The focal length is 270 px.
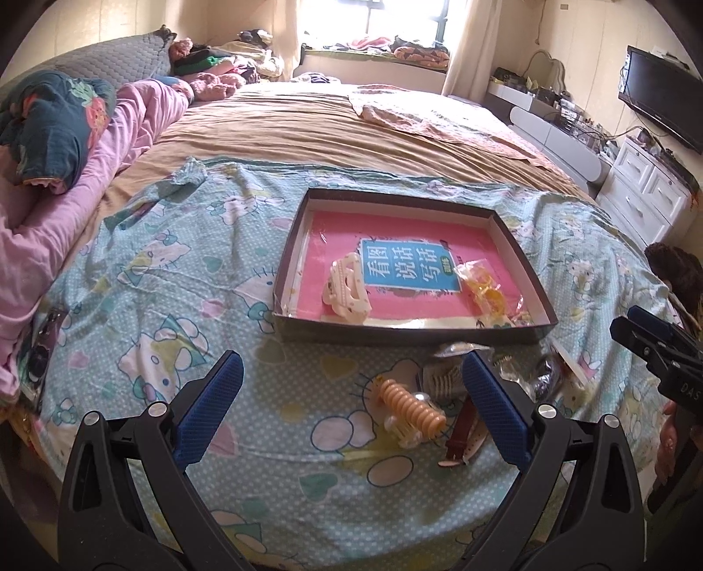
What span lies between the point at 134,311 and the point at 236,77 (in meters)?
1.586

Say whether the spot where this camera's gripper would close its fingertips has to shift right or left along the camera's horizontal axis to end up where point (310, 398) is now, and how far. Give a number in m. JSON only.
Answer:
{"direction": "left", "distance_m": 0.034}

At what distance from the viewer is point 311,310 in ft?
0.893

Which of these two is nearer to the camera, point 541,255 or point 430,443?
point 430,443

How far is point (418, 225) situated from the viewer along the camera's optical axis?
39.4cm

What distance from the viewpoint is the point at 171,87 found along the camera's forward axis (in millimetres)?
747

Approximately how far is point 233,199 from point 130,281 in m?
0.217

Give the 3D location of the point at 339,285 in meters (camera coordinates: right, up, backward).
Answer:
(-0.011, -0.005, -0.262)

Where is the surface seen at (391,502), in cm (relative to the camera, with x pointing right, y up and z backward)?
(3.1, -17.2, -15.5)

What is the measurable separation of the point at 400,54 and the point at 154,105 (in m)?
2.473

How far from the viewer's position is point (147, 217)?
356 millimetres

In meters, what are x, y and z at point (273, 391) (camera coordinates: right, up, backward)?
(-0.066, -0.095, -0.210)

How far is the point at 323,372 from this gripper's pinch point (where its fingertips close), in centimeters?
11.1

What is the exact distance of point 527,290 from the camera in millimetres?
302

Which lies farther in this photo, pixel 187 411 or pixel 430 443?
pixel 430 443

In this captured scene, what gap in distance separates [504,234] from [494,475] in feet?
1.085

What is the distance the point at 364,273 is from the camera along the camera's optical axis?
31.2 cm

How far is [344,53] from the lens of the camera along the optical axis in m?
1.995

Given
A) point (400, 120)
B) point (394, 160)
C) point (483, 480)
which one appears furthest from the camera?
point (400, 120)

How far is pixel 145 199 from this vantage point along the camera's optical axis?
0.379 m

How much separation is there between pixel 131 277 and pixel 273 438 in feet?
0.904

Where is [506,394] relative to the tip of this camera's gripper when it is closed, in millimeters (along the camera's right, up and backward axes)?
(54, -5, 54)

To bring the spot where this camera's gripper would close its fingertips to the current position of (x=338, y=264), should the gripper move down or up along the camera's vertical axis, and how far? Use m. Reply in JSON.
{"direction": "up", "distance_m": 0.051}

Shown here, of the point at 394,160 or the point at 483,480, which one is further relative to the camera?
the point at 394,160

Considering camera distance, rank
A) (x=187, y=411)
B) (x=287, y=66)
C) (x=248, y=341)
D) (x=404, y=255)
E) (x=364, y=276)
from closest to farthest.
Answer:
(x=187, y=411)
(x=248, y=341)
(x=364, y=276)
(x=404, y=255)
(x=287, y=66)

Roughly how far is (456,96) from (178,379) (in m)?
2.983

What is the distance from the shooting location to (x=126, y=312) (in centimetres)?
23.5
